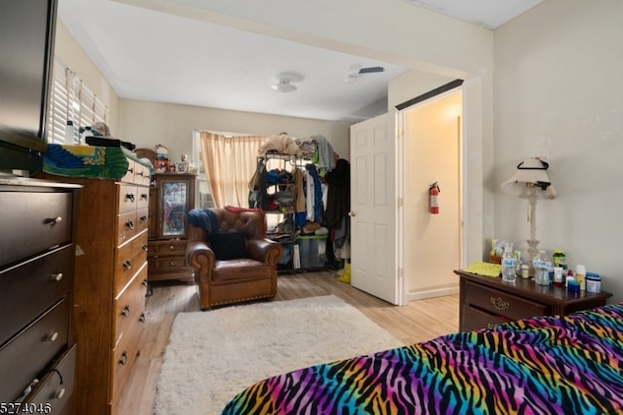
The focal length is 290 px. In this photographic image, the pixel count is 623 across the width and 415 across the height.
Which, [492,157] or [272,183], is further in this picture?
[272,183]

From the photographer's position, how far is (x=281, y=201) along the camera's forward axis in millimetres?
4226

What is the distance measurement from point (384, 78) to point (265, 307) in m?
2.84

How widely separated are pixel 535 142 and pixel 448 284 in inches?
79.7

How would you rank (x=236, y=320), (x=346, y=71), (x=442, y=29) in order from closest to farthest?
(x=442, y=29) → (x=236, y=320) → (x=346, y=71)

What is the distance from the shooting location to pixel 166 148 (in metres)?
4.09

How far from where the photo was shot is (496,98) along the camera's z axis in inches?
87.9

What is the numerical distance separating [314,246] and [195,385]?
2.89 metres

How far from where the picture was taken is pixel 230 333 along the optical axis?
7.66 feet

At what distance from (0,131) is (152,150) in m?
3.43

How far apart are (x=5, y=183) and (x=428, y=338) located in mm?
2583

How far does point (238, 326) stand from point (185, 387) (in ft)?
2.73

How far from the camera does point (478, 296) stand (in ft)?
6.03

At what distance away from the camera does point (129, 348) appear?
5.64 feet

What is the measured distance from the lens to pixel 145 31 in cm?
237

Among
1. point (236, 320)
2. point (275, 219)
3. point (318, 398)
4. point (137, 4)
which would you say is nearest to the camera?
point (318, 398)

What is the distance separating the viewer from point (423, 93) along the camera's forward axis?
2.83 meters

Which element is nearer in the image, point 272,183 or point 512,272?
point 512,272

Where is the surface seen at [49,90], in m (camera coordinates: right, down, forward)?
(-0.98, -0.44, 1.07)

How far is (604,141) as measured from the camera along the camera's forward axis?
162cm

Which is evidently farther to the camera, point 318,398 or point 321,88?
point 321,88

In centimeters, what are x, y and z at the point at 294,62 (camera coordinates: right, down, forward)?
(-17, -148, 291)

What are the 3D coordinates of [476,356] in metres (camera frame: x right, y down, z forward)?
(0.46, 0.41, 0.79)
